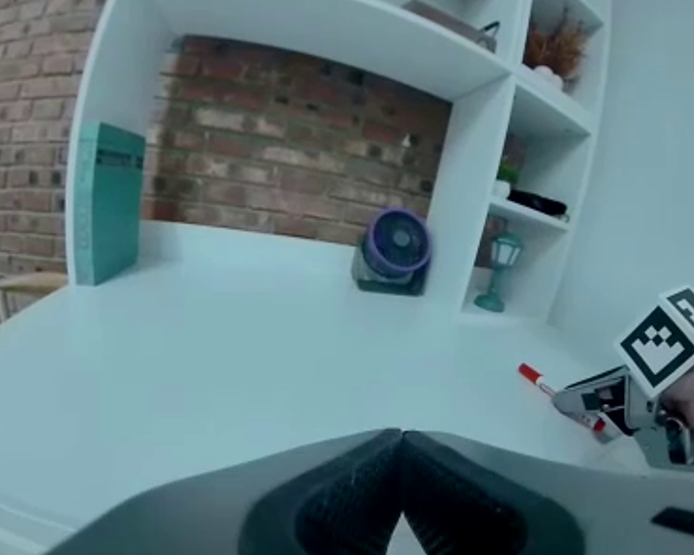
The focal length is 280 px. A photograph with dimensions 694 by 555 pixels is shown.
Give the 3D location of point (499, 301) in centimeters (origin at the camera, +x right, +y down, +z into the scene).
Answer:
(35.5, 5.6, 60.1)

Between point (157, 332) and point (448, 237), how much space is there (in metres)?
0.555

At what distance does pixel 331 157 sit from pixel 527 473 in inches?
29.78

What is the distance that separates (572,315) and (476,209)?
477 mm

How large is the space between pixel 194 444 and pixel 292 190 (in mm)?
634

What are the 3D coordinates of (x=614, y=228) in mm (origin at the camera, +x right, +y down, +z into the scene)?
(685, -140, 539)

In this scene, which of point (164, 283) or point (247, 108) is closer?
point (164, 283)

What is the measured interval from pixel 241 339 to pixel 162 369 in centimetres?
10.2

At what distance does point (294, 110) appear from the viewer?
2.168ft

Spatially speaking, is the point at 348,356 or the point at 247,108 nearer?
the point at 348,356

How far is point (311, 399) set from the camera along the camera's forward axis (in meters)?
0.257

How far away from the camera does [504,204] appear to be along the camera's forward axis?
497mm

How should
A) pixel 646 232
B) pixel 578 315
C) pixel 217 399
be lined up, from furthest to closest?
pixel 578 315, pixel 646 232, pixel 217 399

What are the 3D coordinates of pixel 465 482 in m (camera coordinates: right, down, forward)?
(0.028, 0.052, 0.058)

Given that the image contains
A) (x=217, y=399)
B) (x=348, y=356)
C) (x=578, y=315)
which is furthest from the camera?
(x=578, y=315)

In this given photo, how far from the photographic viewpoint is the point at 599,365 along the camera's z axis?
0.399 metres

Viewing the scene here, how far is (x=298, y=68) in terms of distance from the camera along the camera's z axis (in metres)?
0.630

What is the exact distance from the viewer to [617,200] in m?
0.529

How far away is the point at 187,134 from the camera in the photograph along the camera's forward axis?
629 millimetres

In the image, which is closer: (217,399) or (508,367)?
(217,399)

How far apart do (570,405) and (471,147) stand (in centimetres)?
52.6

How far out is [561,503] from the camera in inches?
1.54

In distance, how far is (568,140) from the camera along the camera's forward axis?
0.546 m
